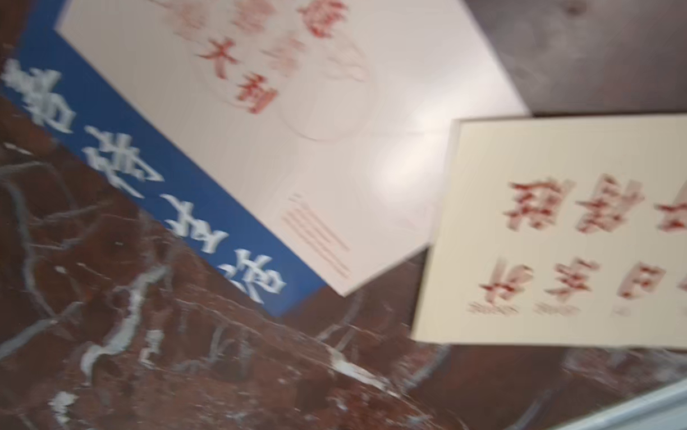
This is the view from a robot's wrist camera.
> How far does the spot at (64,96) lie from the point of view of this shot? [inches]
5 in
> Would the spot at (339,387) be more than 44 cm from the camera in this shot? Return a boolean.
False
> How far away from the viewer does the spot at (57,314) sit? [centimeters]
18 cm
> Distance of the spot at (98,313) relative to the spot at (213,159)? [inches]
5 in
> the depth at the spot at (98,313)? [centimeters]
18 cm
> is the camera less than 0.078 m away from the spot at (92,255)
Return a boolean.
False
